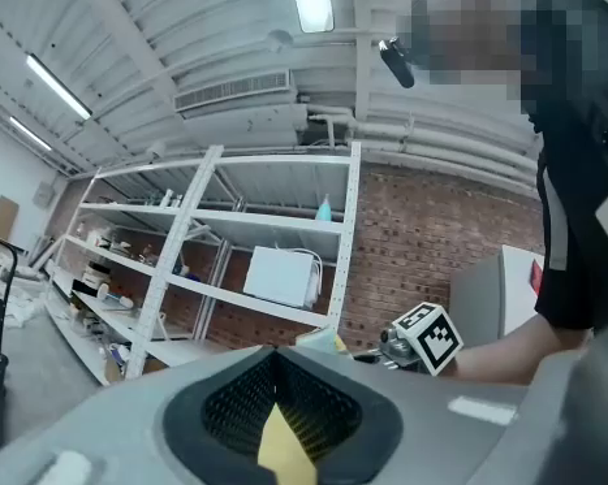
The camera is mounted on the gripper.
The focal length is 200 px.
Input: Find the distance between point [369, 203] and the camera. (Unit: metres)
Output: 1.680 m, roughly.
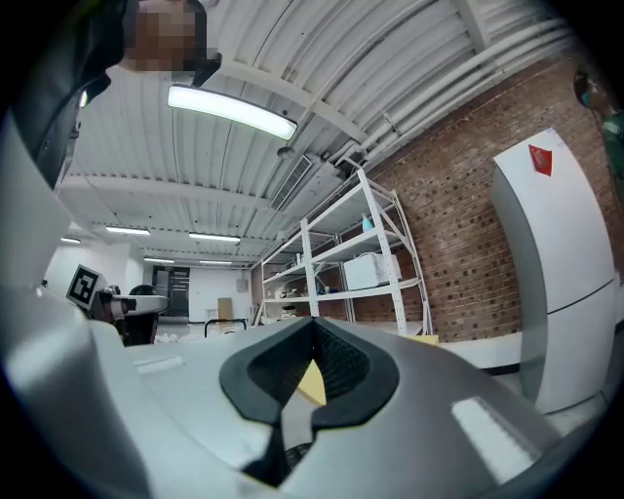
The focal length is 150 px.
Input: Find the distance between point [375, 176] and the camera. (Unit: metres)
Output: 1.760 m, roughly.
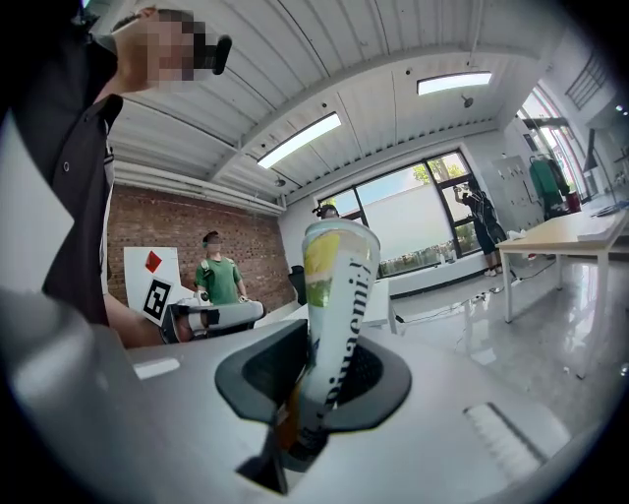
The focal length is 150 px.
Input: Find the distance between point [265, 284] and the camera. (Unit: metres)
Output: 2.805 m, roughly.
